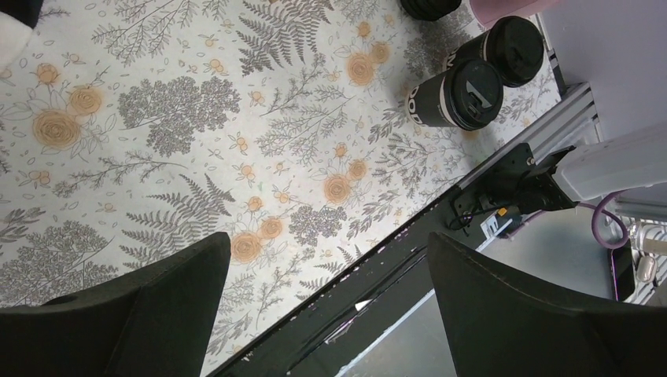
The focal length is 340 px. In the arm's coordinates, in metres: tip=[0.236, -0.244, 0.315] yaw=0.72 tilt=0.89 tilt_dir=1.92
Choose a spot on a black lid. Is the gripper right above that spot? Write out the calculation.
Black lid: at (515, 46)
Going straight down, the gripper lands at: (234, 192)
Offset right in the image ≈ 0.333 m
Offset up in the image ≈ 0.187 m
Image right, in the arm's axes = (cos(yaw), sin(yaw)) = (cos(0.72), sin(0.72)) = (0.752, 0.659)
Image up, in the arm's axes = (-sin(yaw), cos(yaw)) = (-0.659, 0.752)
Move = offset right × image right + offset up × image up = 0.333 × (0.752, 0.659) + 0.187 × (-0.659, 0.752) = (0.127, 0.360) m
Goal = tip + move = (0.236, -0.244) + (0.127, 0.360) = (0.363, 0.116) m
Distance to move = √(0.127² + 0.360²) = 0.382 m
Lined up (within 0.02 m)? 0.382 ≥ 0.02, so no
